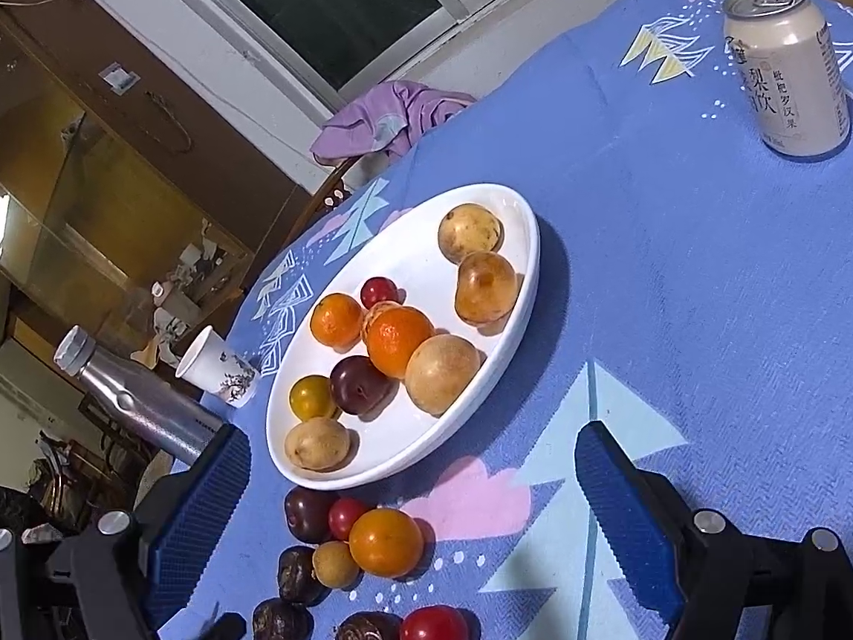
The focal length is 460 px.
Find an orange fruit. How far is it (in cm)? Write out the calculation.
Pixel: (401, 329)
Opposite edges: (375, 365), (415, 308)
Apparent size = √((415 − 375)² + (365 − 308)²) = 70 px
Real size ≈ 4.4 cm
Depth = focal length × real size / apparent size = 460 × 4.4 / 70 = 28.9 cm
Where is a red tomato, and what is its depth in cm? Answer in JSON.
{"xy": [434, 635], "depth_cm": 15.3}
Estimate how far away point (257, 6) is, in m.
1.265
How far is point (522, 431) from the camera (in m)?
0.223
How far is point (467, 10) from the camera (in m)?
1.200
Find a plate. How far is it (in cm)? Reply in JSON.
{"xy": [405, 252], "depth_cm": 40.8}
